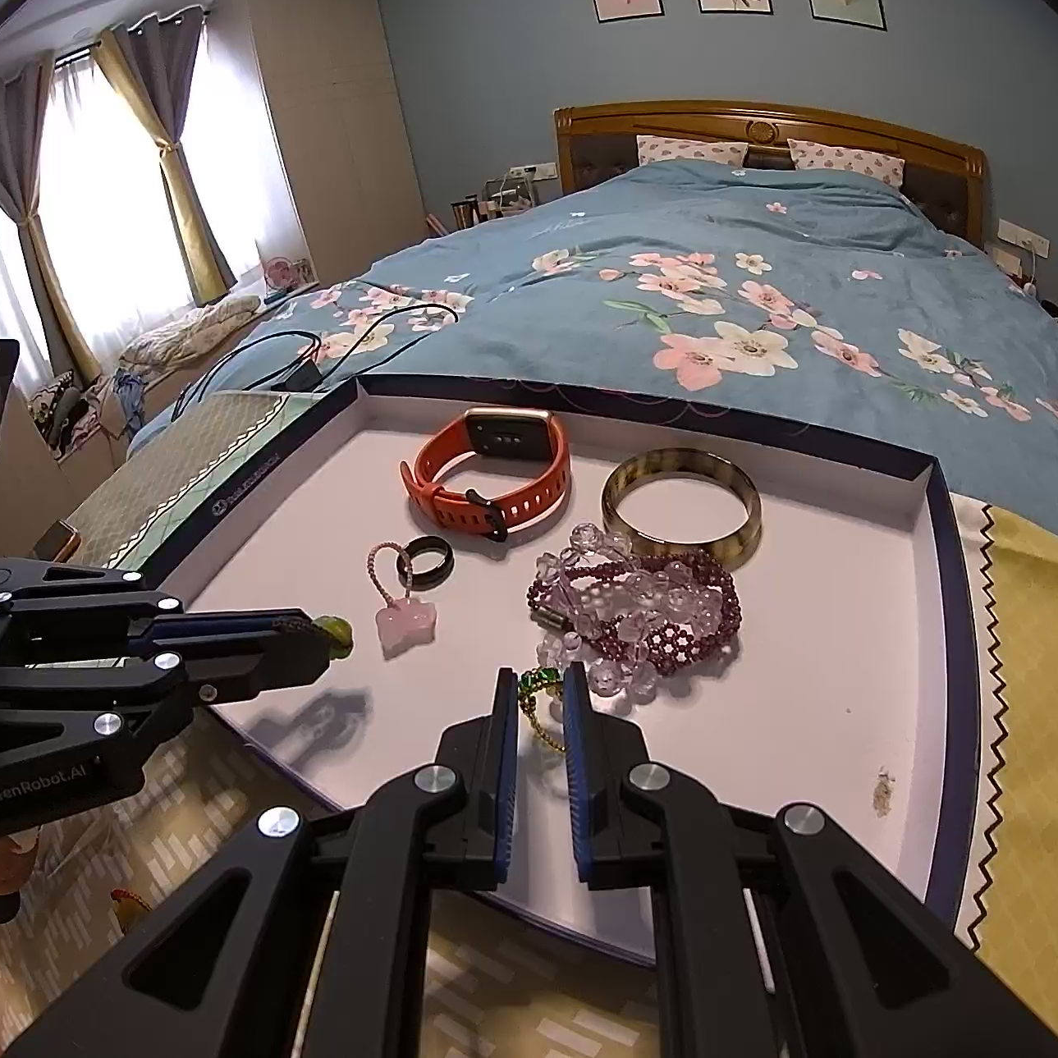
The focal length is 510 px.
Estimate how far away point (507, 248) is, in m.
0.944
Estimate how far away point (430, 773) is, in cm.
8.1
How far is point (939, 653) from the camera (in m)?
0.119
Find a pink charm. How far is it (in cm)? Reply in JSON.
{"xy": [408, 622], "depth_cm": 16.9}
